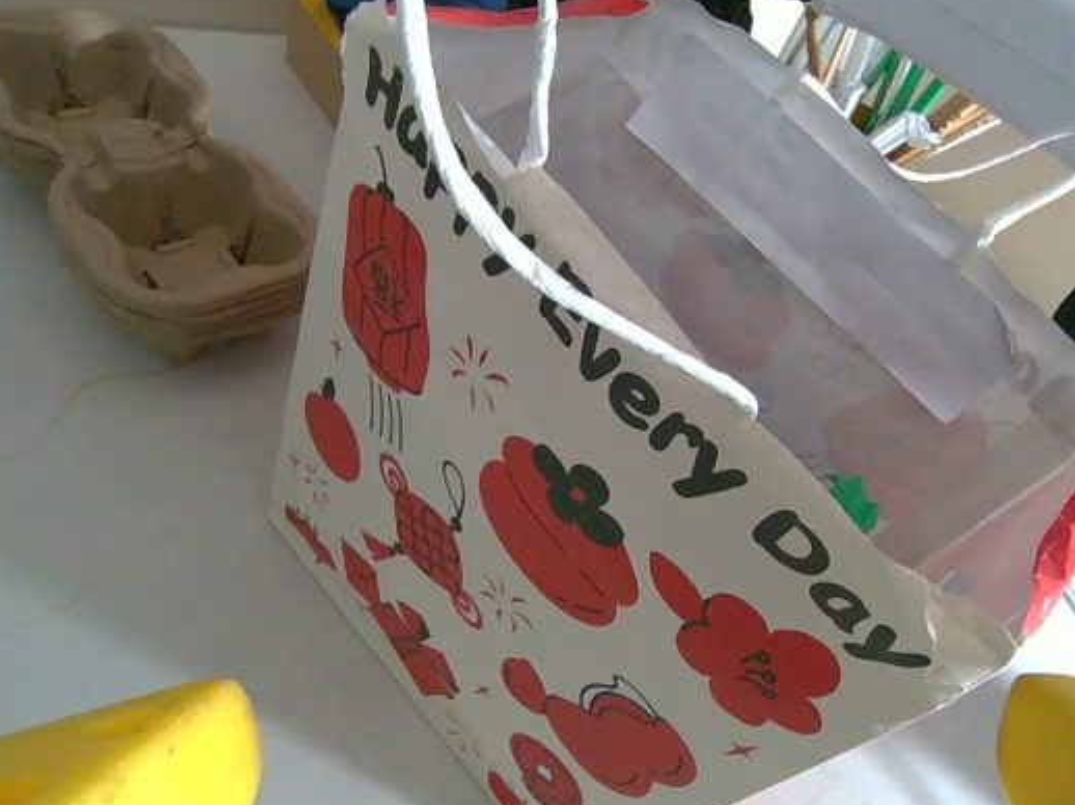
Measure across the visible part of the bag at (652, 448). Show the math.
Actual size ≈ 20.1 cm
Edge pixels: (336, 139), (923, 714)
Size in pixels = √((923 − 336)² + (714 − 139)²) = 822 px
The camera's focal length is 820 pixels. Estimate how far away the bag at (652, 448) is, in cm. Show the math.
Distance = focal length × actual size / size in pixels = 820 × 20.1 / 822 = 20.1 cm
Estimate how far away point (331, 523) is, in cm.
32.6
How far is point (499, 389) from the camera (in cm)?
20.8
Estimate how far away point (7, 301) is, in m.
0.395
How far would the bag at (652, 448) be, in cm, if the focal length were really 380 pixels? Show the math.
Distance = focal length × actual size / size in pixels = 380 × 20.1 / 822 = 9.3 cm
